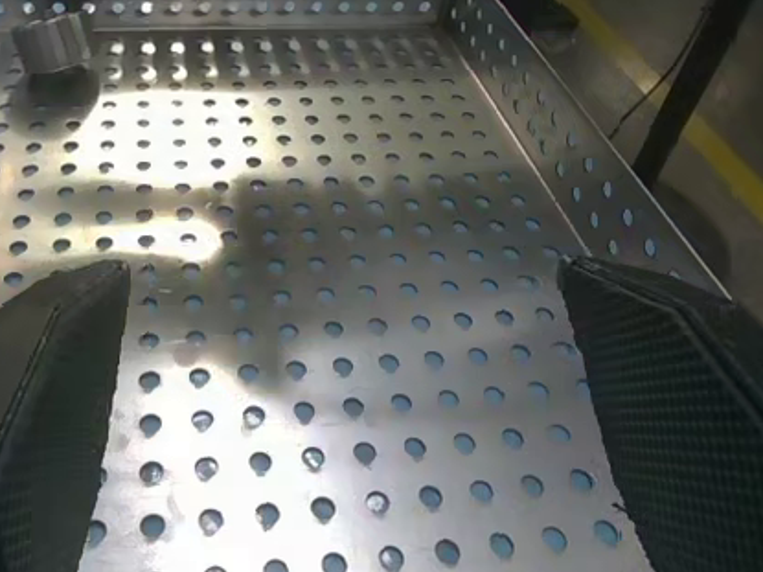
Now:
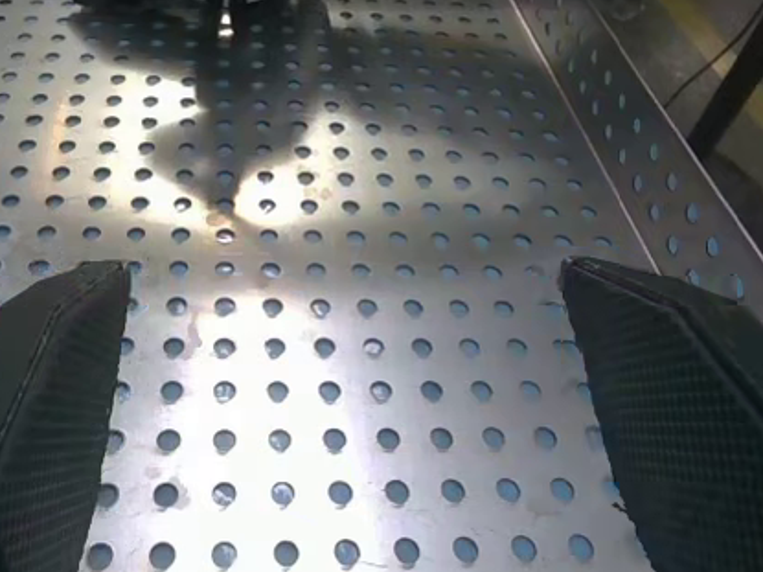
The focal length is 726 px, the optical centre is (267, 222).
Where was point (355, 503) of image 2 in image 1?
out of view
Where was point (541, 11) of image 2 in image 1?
[506, 87]
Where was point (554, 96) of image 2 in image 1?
[530, 179]
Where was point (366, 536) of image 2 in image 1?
out of view
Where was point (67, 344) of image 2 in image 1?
on the gripper
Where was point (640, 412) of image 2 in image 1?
on the gripper
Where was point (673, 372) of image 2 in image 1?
on the gripper
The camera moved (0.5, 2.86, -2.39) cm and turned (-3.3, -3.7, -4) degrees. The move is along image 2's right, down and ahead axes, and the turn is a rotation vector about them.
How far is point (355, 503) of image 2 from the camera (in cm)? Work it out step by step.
In image 1: out of view, so can't triangulate
Depth by eye ≈ 18.5 cm
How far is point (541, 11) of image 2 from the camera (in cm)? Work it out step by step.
In image 1: (506, 87)
Lens distortion: small
Without the rotation = (506, 87) rotated by (3.3, 3.7, 4) degrees = (573, 59)
Shift in y = 59 - 11 = 48 px
Pixels from centre = 59 - 222 = -163 px
Depth = (focal length * move down - pixels from centre * move ahead) / shift = (726 * 2.86 - (-163) * (-2.39)) / 48 = (2076.36 - 389.57) / 48 = 1686.79 / 48 = 35.1 cm
